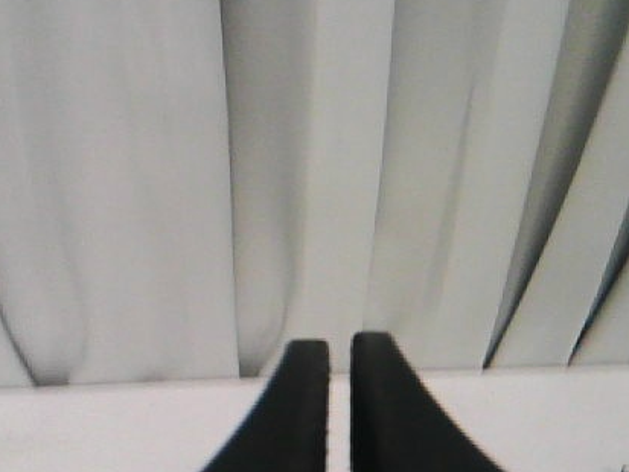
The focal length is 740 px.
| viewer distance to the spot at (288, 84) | 18 in |
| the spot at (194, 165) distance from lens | 19 in |
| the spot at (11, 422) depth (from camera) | 24 in |
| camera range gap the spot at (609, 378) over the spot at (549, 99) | 8 in |
